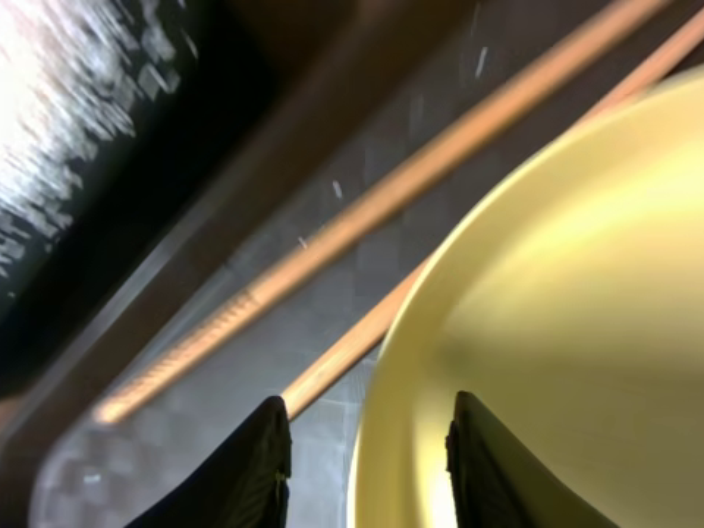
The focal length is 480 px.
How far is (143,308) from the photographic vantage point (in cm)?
15.9

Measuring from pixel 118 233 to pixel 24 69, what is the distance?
91 mm

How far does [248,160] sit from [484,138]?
0.234ft

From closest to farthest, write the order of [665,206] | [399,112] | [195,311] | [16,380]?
[665,206] → [399,112] → [195,311] → [16,380]

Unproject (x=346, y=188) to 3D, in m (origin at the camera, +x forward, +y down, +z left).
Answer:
(0.136, -0.022, 0.001)

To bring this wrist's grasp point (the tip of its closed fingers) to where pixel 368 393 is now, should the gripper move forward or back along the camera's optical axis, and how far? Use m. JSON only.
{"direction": "forward", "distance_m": 0.027}

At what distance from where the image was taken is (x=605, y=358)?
0.108m

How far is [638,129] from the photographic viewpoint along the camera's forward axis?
0.102 meters

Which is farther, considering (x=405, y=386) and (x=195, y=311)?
(x=195, y=311)

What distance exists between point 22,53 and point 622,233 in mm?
233

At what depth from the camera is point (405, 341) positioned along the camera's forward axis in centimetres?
12.1

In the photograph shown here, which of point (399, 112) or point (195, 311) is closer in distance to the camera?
point (399, 112)

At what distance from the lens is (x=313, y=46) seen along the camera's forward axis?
145 mm

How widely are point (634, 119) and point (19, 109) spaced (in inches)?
8.74

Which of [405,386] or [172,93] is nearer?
[405,386]

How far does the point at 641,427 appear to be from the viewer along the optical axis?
10.4 cm

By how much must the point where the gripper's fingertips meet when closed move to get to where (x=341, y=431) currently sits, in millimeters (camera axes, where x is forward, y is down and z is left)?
(37, 12, 5)

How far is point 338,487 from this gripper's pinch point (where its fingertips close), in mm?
46

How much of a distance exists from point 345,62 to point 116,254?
104mm

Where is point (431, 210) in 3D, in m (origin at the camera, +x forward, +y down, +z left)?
(0.126, -0.014, -0.021)

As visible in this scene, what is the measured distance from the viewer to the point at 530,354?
0.113 m

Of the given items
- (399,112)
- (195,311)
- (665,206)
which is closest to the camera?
(665,206)

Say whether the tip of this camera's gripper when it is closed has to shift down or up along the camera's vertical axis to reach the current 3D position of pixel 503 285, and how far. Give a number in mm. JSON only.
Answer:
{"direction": "up", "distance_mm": 29}

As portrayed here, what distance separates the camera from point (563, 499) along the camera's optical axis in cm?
5.6

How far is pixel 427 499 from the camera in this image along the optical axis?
121 mm

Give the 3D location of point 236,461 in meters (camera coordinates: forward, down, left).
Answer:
(0.066, 0.027, 0.016)

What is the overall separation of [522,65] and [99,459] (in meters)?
0.184
